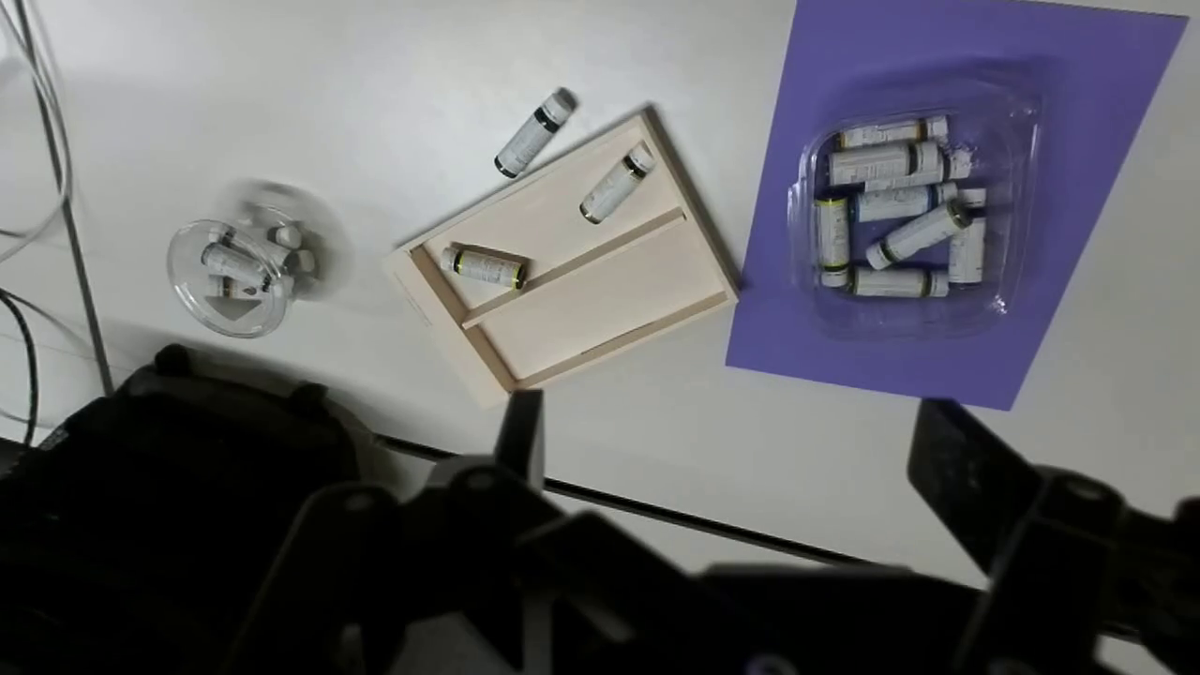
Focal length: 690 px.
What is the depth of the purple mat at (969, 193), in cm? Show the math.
Real span ≈ 26.3 cm
Edge pixels: (766, 153), (1097, 219)
Span in the image = sqrt((1097 - 766)^2 + (219 - 153)^2) = 338 px
Distance from the camera = focal length * real span / span in the image = 690 * 26.3 / 338 = 53.7 cm
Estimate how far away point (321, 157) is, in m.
0.636
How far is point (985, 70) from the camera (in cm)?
50.9
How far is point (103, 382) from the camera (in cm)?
81.7
